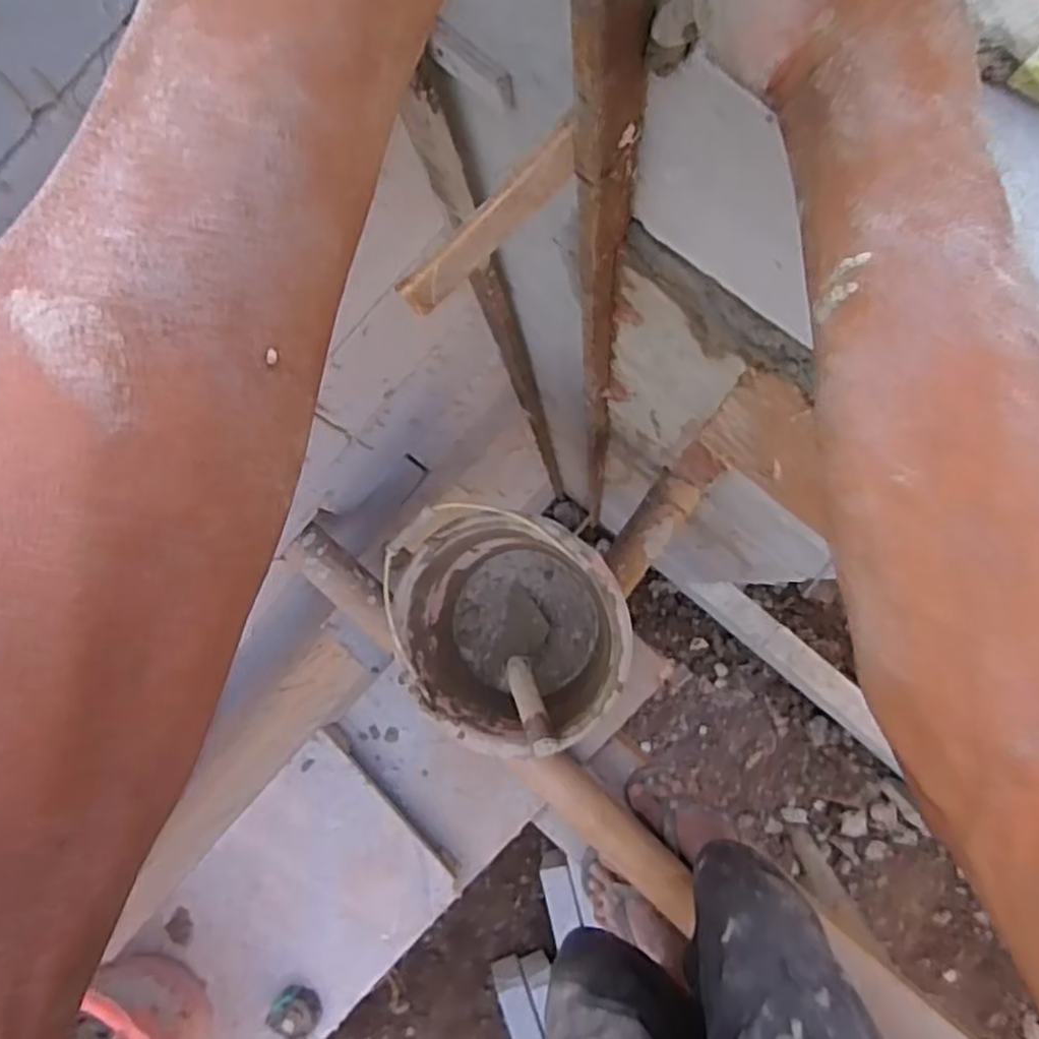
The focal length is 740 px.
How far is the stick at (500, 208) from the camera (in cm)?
42.6
